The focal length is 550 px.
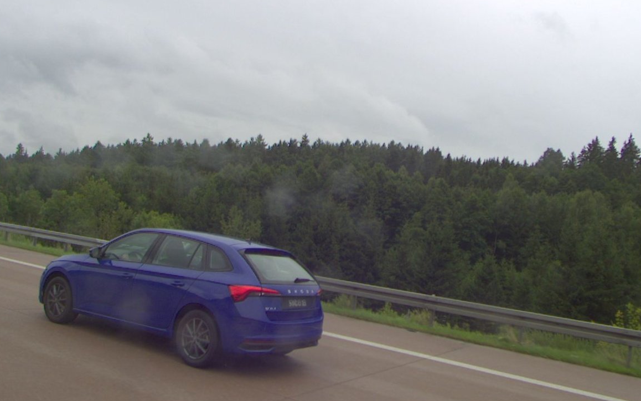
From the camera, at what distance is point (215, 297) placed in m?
5.92

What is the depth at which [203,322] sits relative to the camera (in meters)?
5.96

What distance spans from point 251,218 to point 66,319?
53346 mm

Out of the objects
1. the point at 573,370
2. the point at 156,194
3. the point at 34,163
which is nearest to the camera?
the point at 573,370

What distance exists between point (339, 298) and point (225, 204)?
56784mm

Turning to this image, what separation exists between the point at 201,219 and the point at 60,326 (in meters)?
58.5

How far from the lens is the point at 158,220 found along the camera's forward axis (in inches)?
2306

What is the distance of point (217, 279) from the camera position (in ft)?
19.7

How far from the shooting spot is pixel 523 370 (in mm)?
8556

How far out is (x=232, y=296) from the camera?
19.0 feet

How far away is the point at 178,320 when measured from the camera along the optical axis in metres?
6.17

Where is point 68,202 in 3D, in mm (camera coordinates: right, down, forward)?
(-29729, 282, 64806)

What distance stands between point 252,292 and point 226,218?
56.0m

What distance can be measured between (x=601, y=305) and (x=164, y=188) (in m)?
53.7

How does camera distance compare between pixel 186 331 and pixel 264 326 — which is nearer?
pixel 264 326

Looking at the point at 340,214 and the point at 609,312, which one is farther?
the point at 340,214

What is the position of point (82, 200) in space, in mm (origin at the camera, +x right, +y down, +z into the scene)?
(-28333, 36, 65163)

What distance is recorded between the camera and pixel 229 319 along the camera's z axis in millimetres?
5774

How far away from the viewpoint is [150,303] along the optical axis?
6.44 metres

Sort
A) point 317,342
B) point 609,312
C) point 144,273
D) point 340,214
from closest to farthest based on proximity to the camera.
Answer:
point 317,342 < point 144,273 < point 609,312 < point 340,214

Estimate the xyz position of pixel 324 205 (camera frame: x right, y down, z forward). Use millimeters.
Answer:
(456, 578, 60010)

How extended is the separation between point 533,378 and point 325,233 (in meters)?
50.6

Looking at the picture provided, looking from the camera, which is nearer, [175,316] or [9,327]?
[175,316]
